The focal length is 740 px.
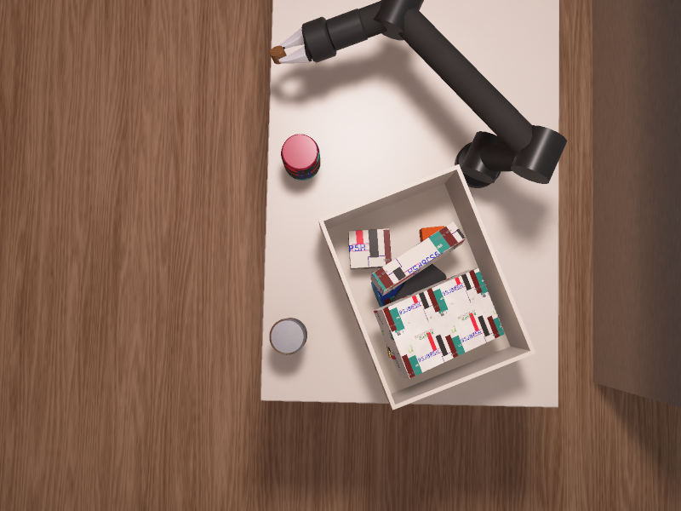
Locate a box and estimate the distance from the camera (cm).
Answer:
(417, 258), 148.8 cm

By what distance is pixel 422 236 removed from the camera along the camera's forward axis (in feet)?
5.164

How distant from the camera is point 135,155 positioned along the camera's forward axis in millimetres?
2370

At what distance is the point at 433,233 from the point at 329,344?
330 millimetres

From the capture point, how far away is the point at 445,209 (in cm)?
162.7

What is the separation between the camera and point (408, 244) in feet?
5.319

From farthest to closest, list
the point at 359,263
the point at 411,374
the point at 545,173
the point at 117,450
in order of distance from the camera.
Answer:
the point at 117,450 → the point at 359,263 → the point at 411,374 → the point at 545,173

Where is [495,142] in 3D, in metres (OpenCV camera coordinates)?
(0.314, -0.230, 1.503)

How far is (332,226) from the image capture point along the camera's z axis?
5.314ft

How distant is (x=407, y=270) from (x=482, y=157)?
0.277 meters

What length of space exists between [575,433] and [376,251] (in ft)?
3.758

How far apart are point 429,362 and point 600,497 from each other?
3.888 feet

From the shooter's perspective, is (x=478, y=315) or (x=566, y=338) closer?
(x=478, y=315)

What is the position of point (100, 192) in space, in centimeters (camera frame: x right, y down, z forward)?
(-76.9, -20.0, 236.1)

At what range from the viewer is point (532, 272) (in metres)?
1.621

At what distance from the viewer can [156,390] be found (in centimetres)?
231.8

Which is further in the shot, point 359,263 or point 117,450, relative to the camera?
point 117,450

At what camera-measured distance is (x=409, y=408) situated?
231.8 cm
